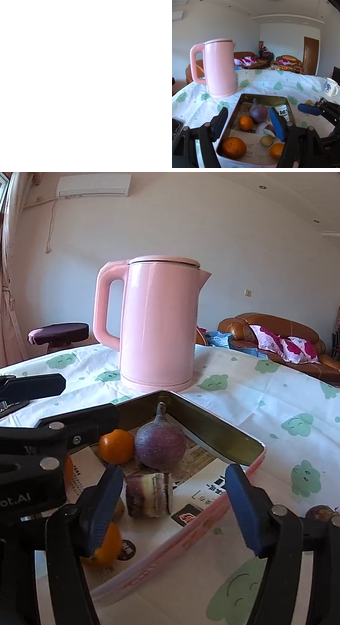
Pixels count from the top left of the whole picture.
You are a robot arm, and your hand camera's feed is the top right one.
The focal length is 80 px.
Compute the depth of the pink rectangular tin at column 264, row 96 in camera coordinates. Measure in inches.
9.7

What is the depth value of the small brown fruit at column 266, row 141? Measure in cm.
12.8

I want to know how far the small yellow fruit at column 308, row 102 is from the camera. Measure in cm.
26.0

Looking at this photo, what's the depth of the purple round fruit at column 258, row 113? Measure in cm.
17.7

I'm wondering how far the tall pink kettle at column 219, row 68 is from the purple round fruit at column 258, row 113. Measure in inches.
8.0

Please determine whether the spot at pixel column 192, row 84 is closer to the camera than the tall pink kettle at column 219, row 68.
No.

